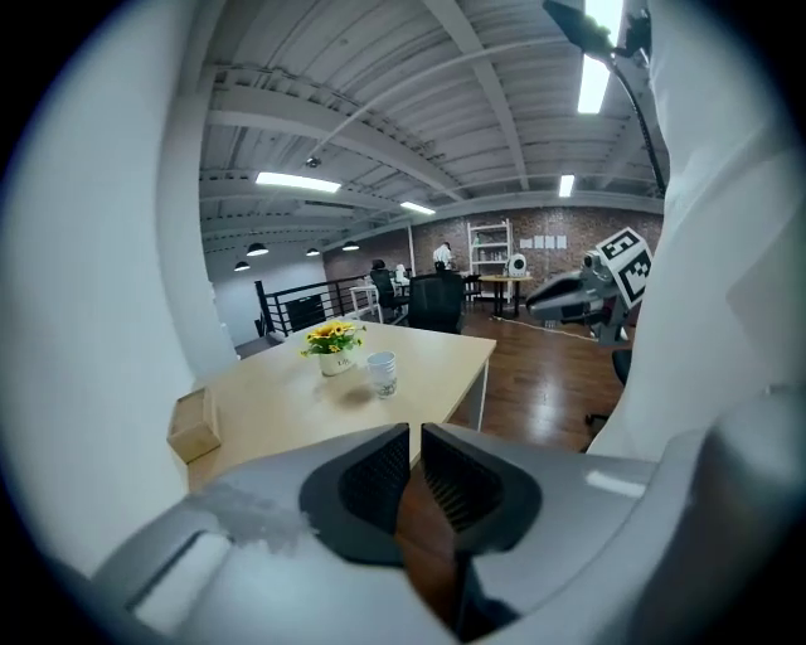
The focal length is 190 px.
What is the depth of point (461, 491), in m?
0.071
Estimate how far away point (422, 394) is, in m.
0.486
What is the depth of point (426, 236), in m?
4.852
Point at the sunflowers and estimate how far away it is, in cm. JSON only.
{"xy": [331, 343], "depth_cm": 58.2}
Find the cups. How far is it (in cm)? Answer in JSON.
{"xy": [382, 373], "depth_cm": 44.8}
